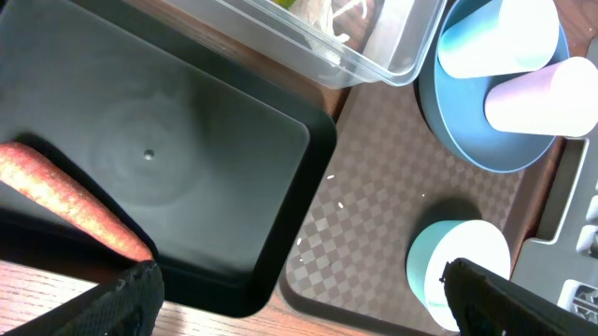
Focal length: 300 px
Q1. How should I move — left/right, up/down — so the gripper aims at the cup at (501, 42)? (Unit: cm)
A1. 17.6 right; 5.6 up

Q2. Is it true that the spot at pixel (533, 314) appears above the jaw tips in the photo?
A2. no

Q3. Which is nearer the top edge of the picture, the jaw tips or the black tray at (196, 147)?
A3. the black tray at (196, 147)

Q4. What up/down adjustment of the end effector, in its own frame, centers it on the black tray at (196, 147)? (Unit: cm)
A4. 2.7 down

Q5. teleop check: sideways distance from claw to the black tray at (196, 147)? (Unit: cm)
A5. 9.0 left

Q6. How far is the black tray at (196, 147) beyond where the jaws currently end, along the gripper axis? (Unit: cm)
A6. 17.2

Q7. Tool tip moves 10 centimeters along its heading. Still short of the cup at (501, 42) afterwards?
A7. yes

